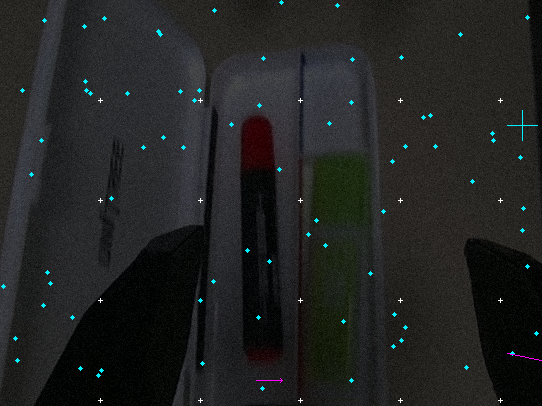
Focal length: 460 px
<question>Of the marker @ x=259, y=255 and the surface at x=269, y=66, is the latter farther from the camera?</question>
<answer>yes</answer>
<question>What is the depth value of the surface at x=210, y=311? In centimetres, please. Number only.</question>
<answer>22.3</answer>
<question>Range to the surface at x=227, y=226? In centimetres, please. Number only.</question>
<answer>23.6</answer>
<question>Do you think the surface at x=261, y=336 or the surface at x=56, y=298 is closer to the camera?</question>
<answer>surface at x=56, y=298</answer>
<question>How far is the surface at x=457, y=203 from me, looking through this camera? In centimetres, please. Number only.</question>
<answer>21.6</answer>
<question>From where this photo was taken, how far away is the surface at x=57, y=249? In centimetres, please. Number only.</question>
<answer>16.8</answer>
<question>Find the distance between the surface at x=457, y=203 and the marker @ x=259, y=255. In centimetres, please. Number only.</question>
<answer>9.8</answer>
